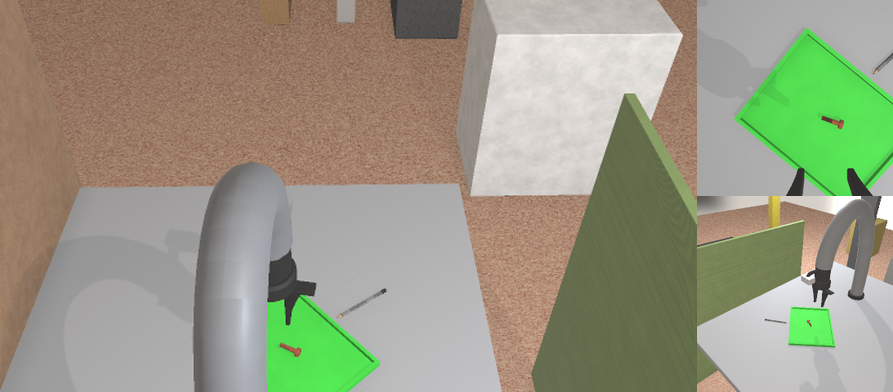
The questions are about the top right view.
vertical distance from gripper axis to the bolt (gripper frame)? Measure in mm.
Up 23 millimetres
How deep is the bolt relative to the fingertips, in the gripper's pointing direction? Measure in mm.
104 millimetres
How much do the fingers need to go left or right to get in line with the bolt? Measure in mm.
Right 21 millimetres
